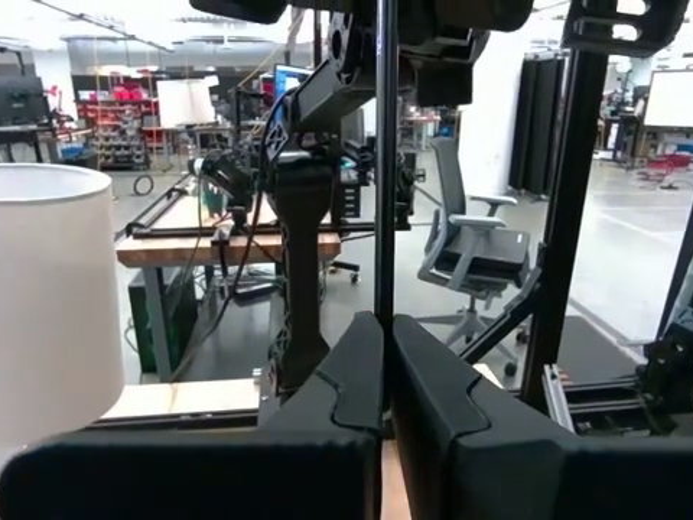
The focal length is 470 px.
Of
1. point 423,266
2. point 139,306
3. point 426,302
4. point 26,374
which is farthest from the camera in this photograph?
point 426,302

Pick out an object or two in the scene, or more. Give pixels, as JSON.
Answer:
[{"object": "thin dark rod", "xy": [380, 172]}]

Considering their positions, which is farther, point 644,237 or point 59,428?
point 644,237

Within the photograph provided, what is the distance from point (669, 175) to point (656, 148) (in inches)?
13.10

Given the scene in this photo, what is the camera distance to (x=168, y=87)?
2.668 meters

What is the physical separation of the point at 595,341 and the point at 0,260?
269.8 centimetres

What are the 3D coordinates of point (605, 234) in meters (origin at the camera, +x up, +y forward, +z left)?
(0.227, 4.222, -2.338)

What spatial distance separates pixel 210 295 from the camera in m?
2.765

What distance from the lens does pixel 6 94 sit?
4751 millimetres

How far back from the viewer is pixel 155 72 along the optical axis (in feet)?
16.138

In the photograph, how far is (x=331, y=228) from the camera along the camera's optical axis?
1926mm

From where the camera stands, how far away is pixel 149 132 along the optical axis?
5.298m

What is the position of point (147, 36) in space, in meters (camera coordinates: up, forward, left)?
(2.293, 4.771, 2.044)

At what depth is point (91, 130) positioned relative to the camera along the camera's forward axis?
16.716ft

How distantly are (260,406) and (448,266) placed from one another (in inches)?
68.53

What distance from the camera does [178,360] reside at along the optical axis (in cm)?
225.3

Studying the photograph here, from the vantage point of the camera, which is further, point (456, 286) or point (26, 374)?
point (456, 286)

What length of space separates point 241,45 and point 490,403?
5415 millimetres
